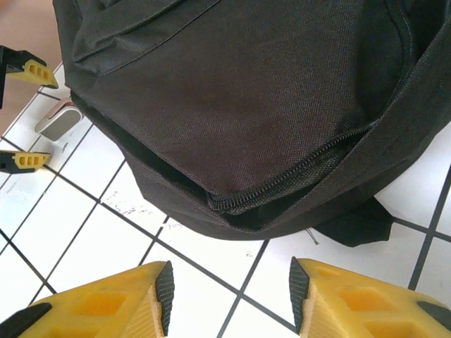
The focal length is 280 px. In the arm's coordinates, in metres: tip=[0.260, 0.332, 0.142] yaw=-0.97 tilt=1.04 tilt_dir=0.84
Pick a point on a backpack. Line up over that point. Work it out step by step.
Backpack: pixel (261, 119)
Spot straight below the gripper: (300, 305)
Error right in the picture ~ 0.009 m (measured in the arm's xy plane; from this camera angle, the point appears left of the landing spot)
Error up in the picture ~ 0.086 m
Picture right, in the arm's axes = (cos(yaw), sin(yaw)) = (cos(-0.97), sin(-0.97)) = (0.565, -0.825)
Picture up, in the arm's axes = (-sin(yaw), cos(yaw)) = (0.825, 0.565)
Move = error right * picture right + error up * picture up = 0.009 * (0.565, -0.825) + 0.086 * (0.825, 0.565) = (0.076, 0.041) m
Goal = tip + move = (0.260, 0.332) + (0.076, 0.041) = (0.336, 0.373) m
Length of the move = sqrt(0.076**2 + 0.041**2) = 0.086 m
Lined up before moving (within 0.02 m)? 0.086 >= 0.02, so no
